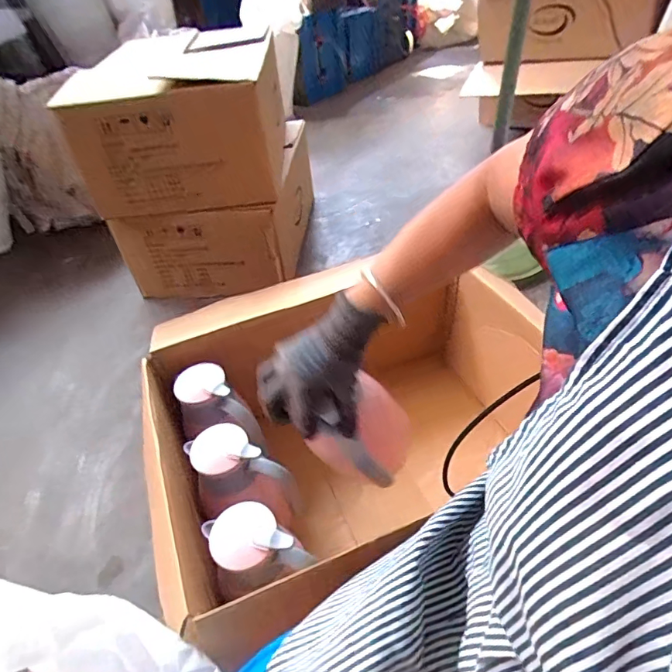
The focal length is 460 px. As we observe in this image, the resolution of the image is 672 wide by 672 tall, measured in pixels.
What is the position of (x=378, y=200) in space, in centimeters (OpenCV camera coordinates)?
(15.8, -49.6, 169.1)

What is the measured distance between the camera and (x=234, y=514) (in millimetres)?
619

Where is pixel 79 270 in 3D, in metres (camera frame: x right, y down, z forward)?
(-0.893, -0.228, 1.603)

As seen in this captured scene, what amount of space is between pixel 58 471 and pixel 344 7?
245.7 cm

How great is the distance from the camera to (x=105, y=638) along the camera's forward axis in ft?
1.616

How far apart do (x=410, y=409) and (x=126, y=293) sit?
0.921m

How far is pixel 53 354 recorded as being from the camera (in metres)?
1.245

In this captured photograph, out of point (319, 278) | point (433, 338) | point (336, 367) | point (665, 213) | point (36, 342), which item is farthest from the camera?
point (36, 342)

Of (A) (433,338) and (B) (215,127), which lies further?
(B) (215,127)

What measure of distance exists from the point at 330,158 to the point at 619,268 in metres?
2.041

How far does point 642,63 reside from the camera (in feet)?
0.690

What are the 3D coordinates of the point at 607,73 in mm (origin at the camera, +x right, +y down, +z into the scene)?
(139, -134, 235)

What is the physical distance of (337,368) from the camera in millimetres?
486

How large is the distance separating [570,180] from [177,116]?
1.025 m

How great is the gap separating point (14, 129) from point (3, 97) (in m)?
0.113

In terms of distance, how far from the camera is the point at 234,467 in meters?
0.679

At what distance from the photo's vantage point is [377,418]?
0.700 m

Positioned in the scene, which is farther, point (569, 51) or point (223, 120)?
point (569, 51)

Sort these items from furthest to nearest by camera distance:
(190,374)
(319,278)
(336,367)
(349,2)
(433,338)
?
(349,2), (319,278), (433,338), (190,374), (336,367)

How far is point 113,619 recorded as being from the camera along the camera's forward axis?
51.4cm

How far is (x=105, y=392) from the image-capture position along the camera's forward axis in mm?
1156

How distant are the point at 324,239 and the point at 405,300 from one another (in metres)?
1.089

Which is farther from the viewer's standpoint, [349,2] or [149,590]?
[349,2]
